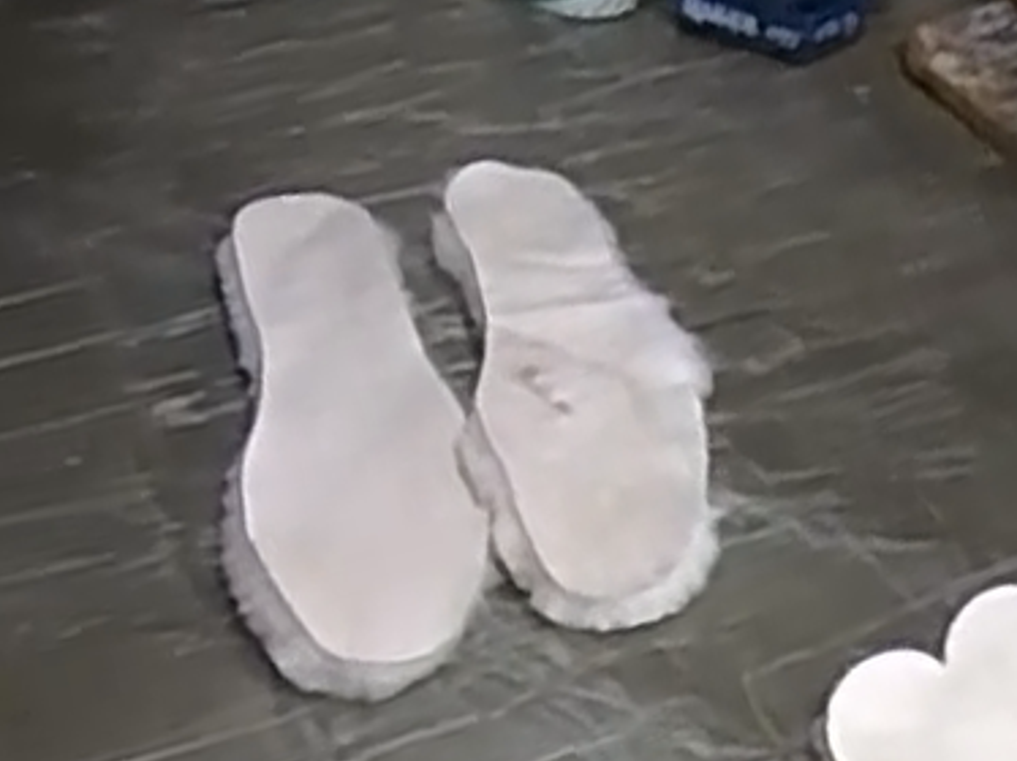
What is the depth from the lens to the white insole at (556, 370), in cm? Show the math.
Opposite edges: (547, 170), (616, 632)
Physical span across the line of sight ≈ 19.8 cm
Apparent span = sqrt((616 - 547)^2 + (632 - 170)^2) = 467 px
Focal length ≈ 1720 px
Depth = focal length * physical span / apparent span = 1720 * 19.8 / 467 = 72.9 cm
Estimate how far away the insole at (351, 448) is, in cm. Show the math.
Opposite edges: (348, 200), (360, 703)
Physical span across the line of sight ≈ 20.1 cm
Apparent span = sqrt((360 - 348)^2 + (703 - 200)^2) = 503 px
Depth = focal length * physical span / apparent span = 1720 * 20.1 / 503 = 68.7 cm
